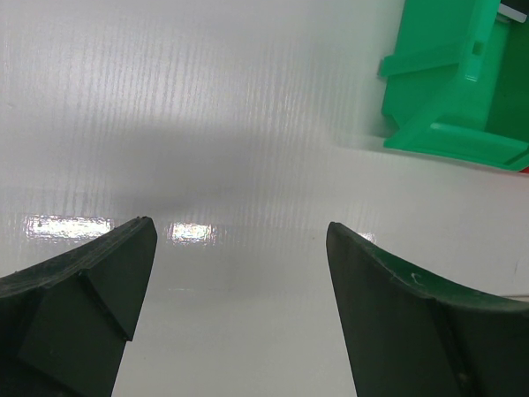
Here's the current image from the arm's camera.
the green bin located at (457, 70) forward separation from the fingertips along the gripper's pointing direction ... 82 millimetres
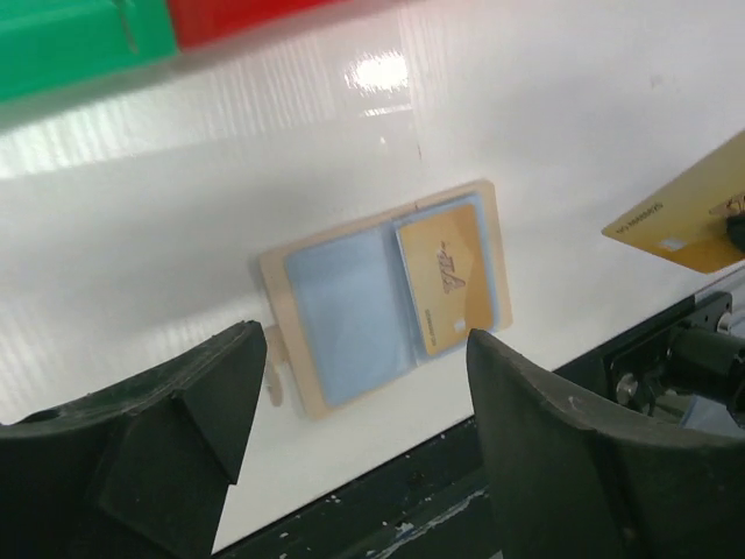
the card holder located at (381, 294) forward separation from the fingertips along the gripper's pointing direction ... 84 millimetres
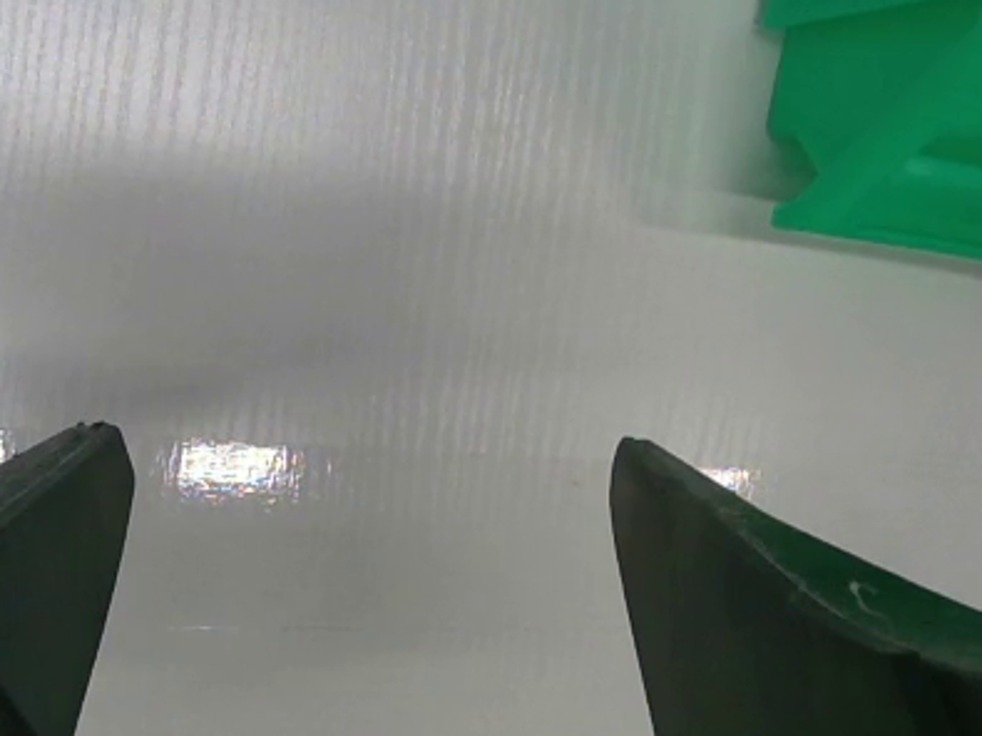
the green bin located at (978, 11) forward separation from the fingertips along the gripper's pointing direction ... 82 millimetres
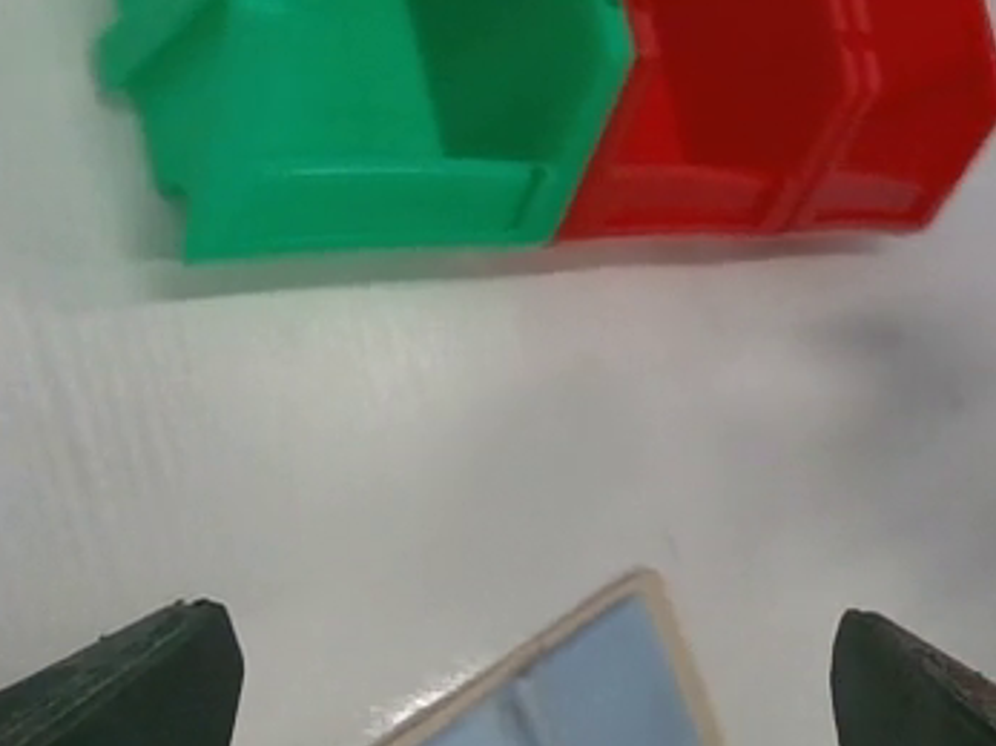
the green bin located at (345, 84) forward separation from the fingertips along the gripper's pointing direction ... 226 millimetres
